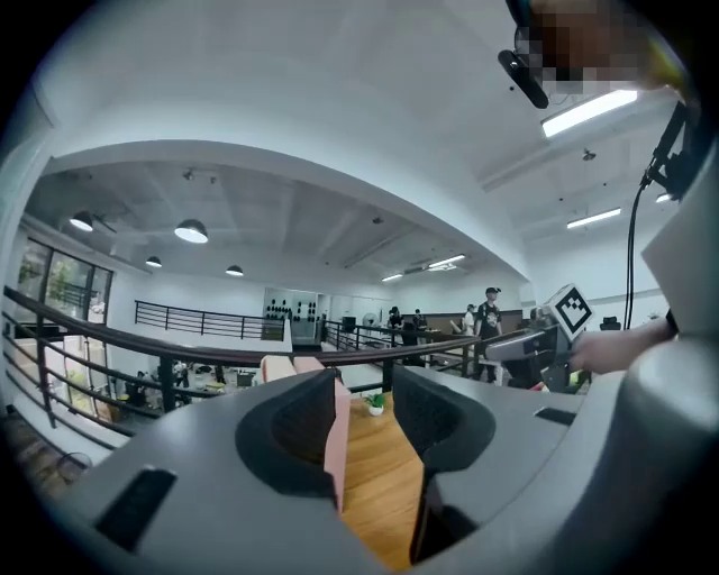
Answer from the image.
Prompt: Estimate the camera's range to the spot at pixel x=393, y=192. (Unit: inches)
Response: Looks like 47.8 in.

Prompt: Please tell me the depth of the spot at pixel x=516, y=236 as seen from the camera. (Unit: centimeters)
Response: I'd say 307.6 cm.

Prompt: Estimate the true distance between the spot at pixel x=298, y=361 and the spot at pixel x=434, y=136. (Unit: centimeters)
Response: Straight line: 294.2 cm.

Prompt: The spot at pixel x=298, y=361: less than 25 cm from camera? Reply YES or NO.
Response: NO.

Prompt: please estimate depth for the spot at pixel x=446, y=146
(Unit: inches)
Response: It's 76.4 in away.

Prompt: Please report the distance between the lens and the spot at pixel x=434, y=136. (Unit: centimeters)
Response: The camera is 181.6 cm from the spot at pixel x=434, y=136.

